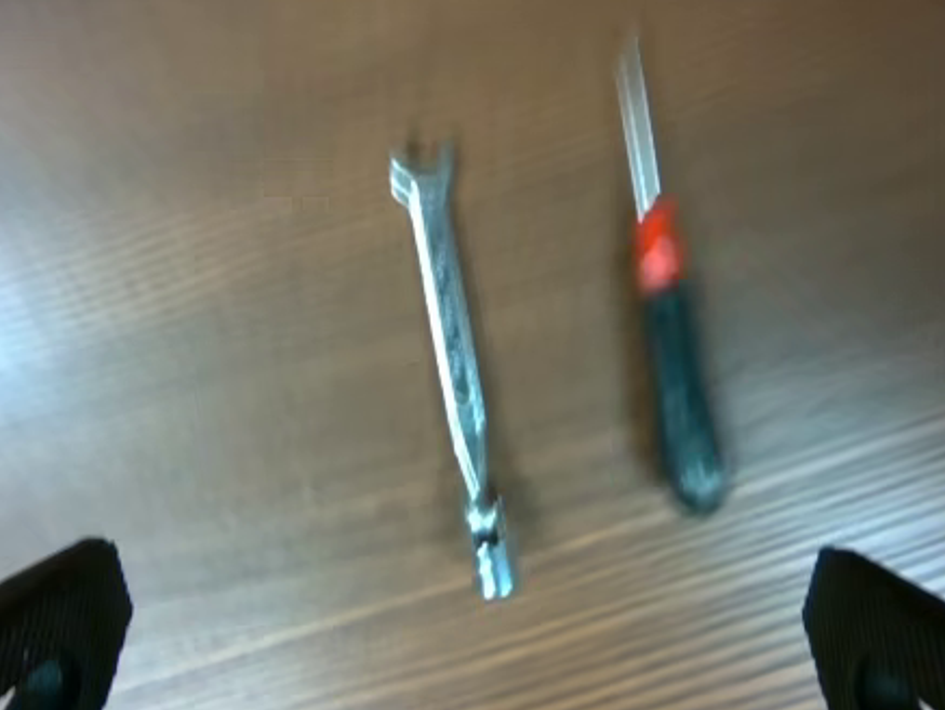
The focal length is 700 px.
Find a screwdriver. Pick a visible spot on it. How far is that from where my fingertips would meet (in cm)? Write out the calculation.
Where the fingertips would meet: at (463, 578), depth ≈ 9.5 cm
Screwdriver: at (690, 453), depth ≈ 21.8 cm
Forward = object depth − fingertip depth = 21.8 − 9.5 = 12.3 cm
Right of the fingertips ≈ 7.0 cm
Down from the fingertips ≈ 0.6 cm
Total distance = √(forward² + right² + down²) = √(12.3² + 7.0² + 0.6²) = 14.2 cm
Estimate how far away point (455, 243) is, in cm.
21.6
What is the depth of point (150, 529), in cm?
23.3
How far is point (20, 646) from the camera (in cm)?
7.3
